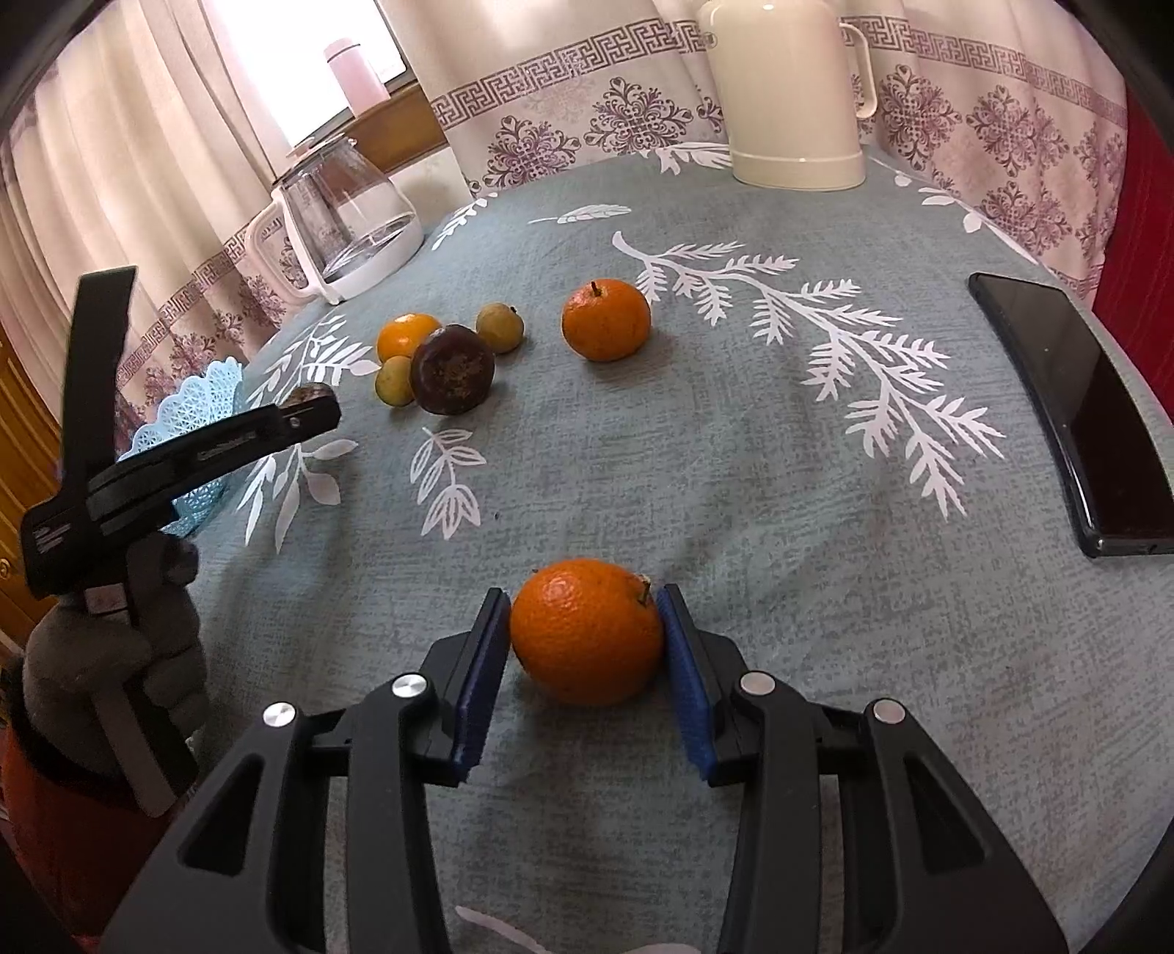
Q: If a depth image from this camera shows near things brighter, would the dark brown wrinkled fruit at (450, 362) appear brighter than the large orange at (585, 624)?
A: no
Q: With image rows numbered from the top starting at zero, is the row number of the dark brown wrinkled fruit at (450, 362) smaller than that of the large orange at (585, 624)?
A: yes
Q: Assuming the yellow-green fruit at (499, 326) and the large orange at (585, 624) were identical in real size, which would cover more pixels, the large orange at (585, 624) or the yellow-green fruit at (499, 326)?
A: the large orange
